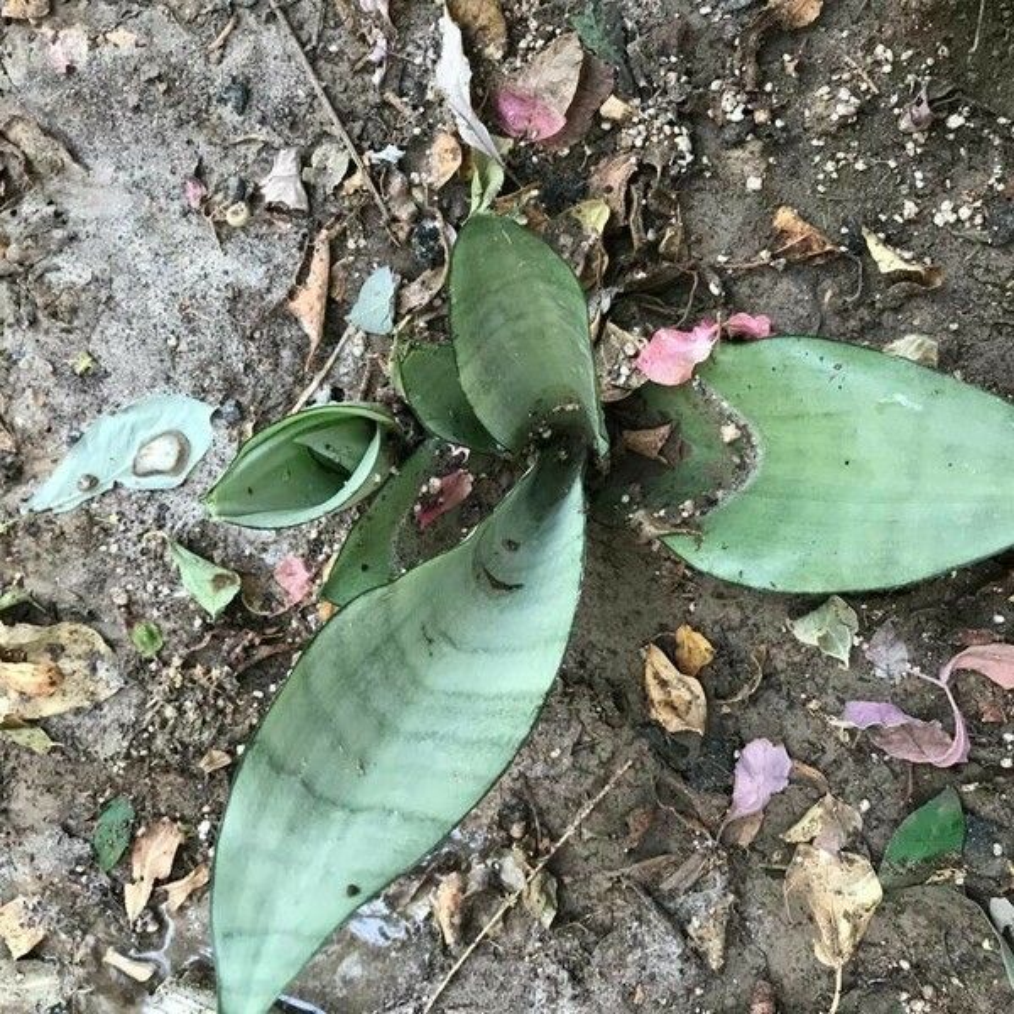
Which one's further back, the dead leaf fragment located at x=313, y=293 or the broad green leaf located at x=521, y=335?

dead leaf fragment

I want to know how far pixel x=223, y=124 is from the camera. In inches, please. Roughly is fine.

26

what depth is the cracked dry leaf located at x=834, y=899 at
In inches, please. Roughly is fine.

24

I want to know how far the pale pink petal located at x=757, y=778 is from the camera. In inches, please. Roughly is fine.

25

